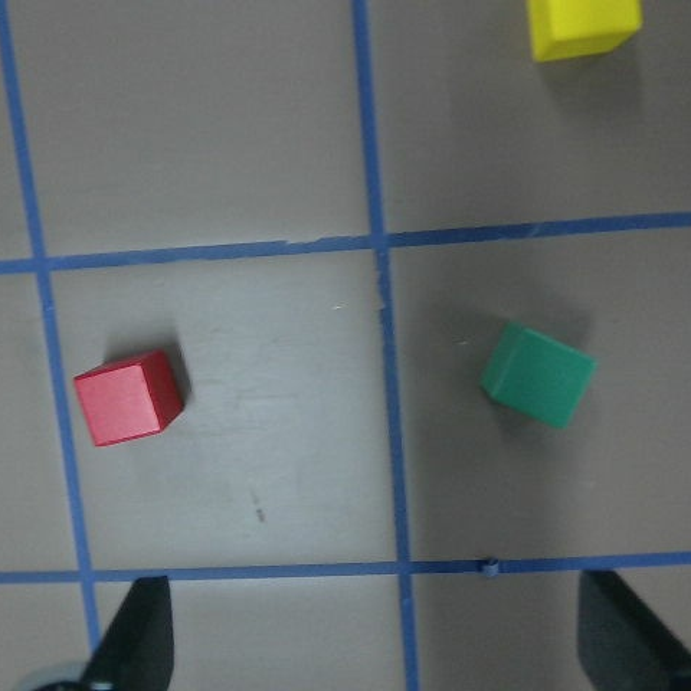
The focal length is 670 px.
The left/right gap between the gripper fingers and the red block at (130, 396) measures 135 mm left.
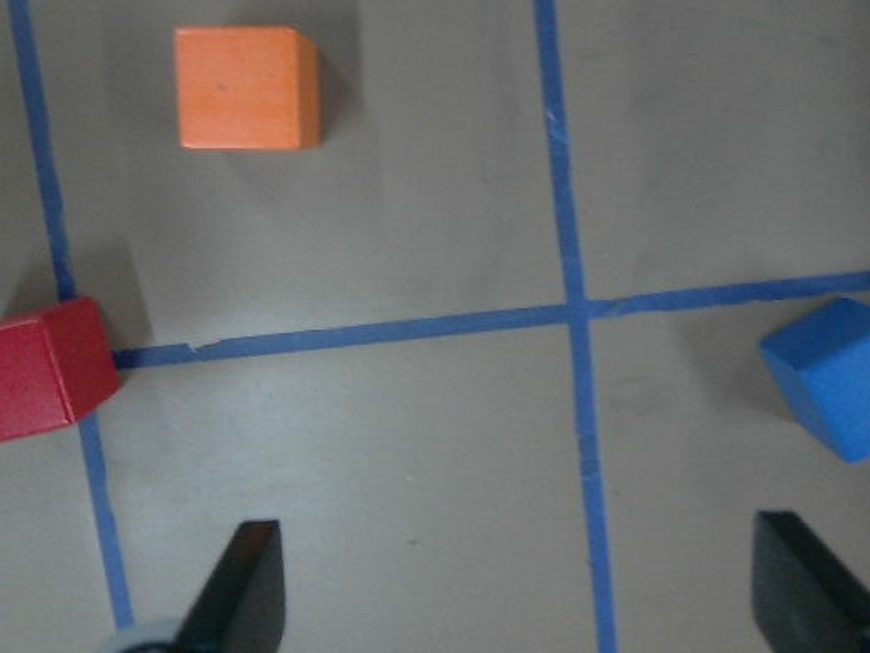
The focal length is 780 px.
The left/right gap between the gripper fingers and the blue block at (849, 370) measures 155 mm right.
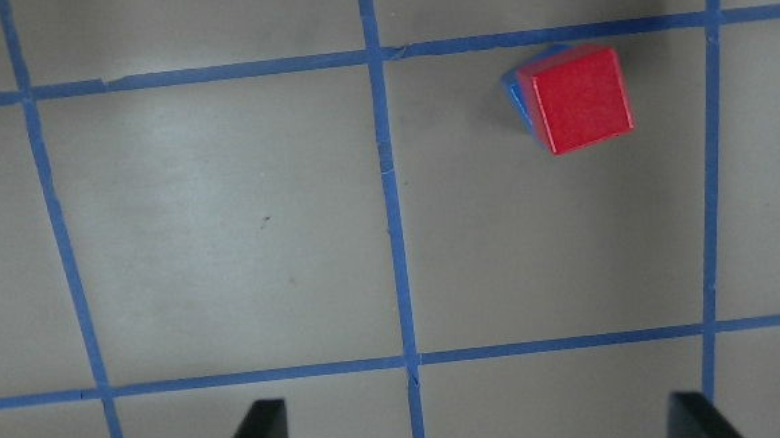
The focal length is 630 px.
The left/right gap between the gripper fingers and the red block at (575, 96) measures 71 mm right.
